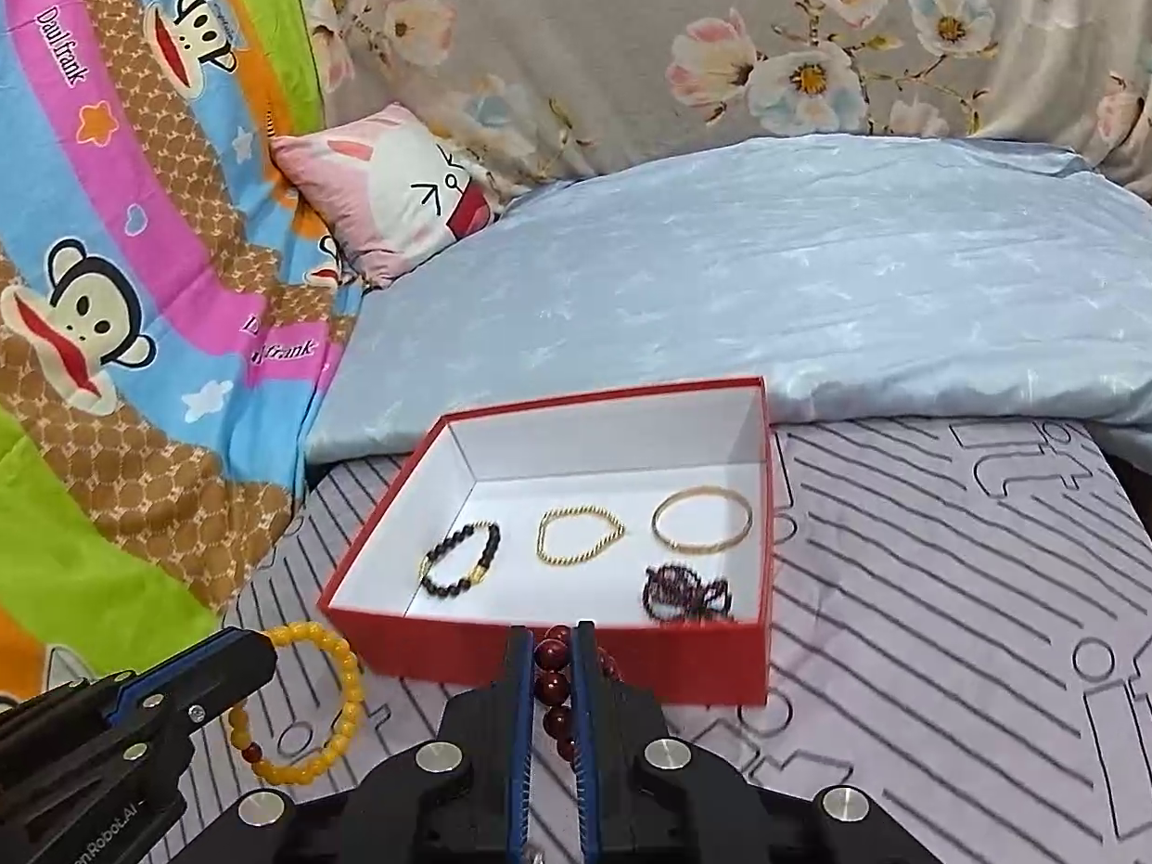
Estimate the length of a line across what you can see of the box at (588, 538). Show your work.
Actual size ≈ 24.3 cm
Edges: (358, 533), (770, 542)
Apparent size = √((770 − 358)² + (542 − 533)²) = 412 px
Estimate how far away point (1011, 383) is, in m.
0.30
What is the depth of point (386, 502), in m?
0.35
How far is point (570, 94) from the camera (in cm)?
88.3
